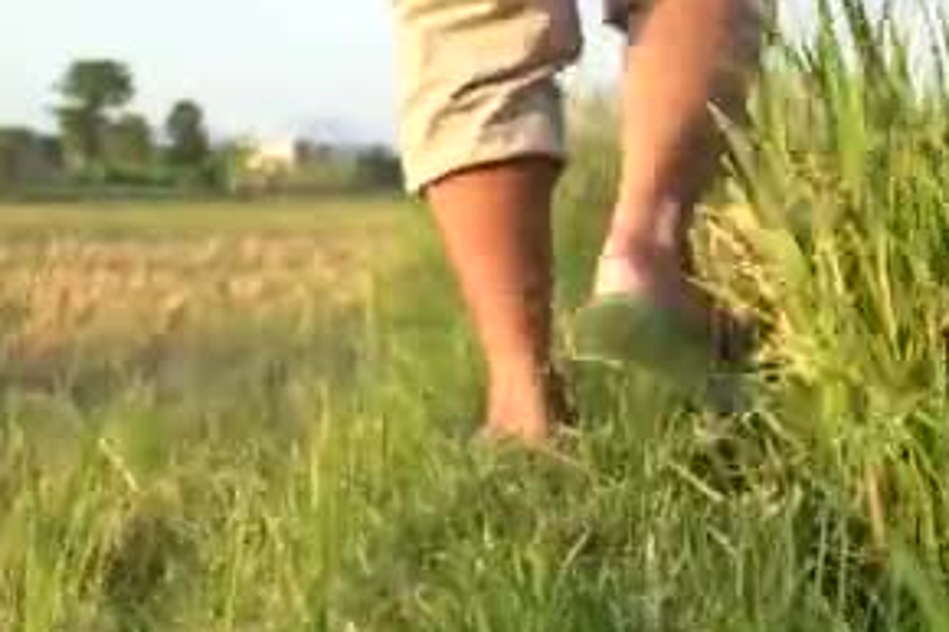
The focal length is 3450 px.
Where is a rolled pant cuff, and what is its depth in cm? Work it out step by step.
Pixel: (479, 152)
Edges: (404, 168), (561, 132)
Size in the image = √((561 - 404)² + (168 - 132)²) = 161 px
Real size ≈ 18.0 cm
Depth = focal length × real size / size in the image = 3450 × 18.0 / 161 = 385.7 cm
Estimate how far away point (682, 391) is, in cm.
347.3
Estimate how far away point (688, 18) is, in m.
3.859
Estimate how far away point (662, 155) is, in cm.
379.3
